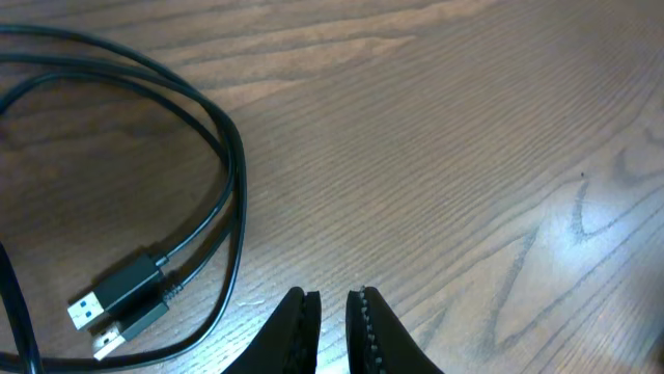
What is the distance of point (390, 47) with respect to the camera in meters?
0.25

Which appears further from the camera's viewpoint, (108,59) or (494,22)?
(494,22)

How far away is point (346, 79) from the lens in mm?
229

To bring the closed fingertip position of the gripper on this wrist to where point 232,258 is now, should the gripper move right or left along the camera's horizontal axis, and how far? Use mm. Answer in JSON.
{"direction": "left", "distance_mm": 55}

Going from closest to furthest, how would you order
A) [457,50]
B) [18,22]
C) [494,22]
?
1. [18,22]
2. [457,50]
3. [494,22]

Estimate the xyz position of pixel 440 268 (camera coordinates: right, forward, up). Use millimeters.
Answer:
(74, 235, -57)

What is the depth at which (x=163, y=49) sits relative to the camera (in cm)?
18.7

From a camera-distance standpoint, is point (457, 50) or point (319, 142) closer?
point (319, 142)

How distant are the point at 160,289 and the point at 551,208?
301mm

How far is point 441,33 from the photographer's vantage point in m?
0.27

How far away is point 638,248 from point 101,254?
0.45 m

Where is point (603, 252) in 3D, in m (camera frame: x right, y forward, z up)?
(0.247, 0.306, -0.060)

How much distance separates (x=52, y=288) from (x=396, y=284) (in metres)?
0.18

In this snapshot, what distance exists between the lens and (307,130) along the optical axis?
0.21m

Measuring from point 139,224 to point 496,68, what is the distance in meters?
0.29

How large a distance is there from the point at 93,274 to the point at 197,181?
65 mm

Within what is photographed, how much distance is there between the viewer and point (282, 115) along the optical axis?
0.681 feet

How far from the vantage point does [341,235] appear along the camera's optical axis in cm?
21.1

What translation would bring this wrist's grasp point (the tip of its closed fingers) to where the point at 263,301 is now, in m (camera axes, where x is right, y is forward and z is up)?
(-0.039, 0.092, -0.030)

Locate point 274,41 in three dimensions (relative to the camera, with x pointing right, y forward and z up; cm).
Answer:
(-3.8, 21.3, 9.3)

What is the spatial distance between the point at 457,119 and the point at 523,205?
0.298 feet

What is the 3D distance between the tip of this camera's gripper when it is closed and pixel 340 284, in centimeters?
11.4

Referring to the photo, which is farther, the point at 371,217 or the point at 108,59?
the point at 371,217

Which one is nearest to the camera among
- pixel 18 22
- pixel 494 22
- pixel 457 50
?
pixel 18 22

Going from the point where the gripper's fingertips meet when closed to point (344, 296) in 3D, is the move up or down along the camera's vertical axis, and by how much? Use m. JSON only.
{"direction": "down", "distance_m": 0.033}

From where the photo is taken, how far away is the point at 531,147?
289 millimetres

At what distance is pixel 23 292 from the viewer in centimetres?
14.9
